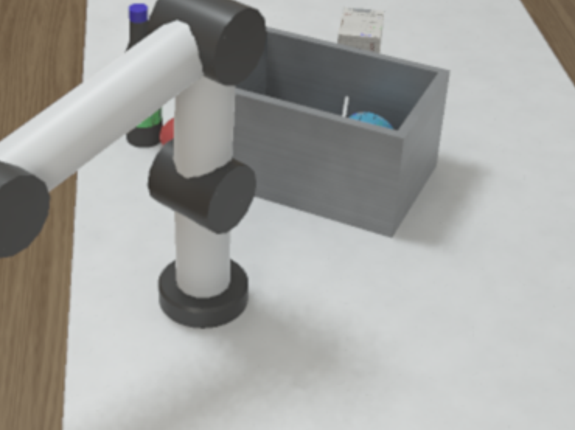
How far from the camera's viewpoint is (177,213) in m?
1.329

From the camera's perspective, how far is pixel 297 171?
1562 millimetres

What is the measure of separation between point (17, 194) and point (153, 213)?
539mm

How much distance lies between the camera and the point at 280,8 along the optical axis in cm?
210.7

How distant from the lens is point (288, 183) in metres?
1.583

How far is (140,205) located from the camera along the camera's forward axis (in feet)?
5.241

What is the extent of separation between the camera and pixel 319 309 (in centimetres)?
143.5

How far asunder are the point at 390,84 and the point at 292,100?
17.2 cm

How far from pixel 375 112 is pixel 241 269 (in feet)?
1.261

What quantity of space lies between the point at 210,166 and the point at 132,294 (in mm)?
262

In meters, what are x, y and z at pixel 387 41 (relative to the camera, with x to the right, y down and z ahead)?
(0.184, -0.320, 2.016)

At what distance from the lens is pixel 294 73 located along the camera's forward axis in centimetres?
170.2

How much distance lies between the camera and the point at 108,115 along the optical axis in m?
1.115

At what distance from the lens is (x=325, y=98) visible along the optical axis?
1.704 meters

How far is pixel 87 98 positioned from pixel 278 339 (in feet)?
1.433

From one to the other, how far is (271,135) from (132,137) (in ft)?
0.894

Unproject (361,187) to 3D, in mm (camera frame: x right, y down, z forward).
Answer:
(102, -39, 1530)

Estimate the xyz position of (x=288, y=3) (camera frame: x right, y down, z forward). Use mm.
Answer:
(1, -411, 2124)
